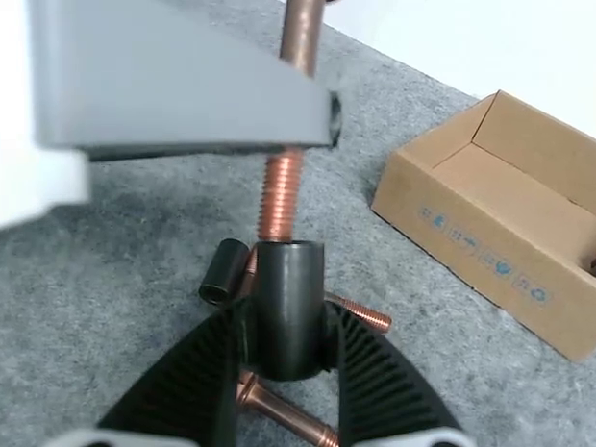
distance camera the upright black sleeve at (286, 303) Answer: 0.115 m
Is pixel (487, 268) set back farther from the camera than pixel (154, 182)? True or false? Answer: False
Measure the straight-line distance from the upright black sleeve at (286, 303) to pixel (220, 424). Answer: 0.040 m
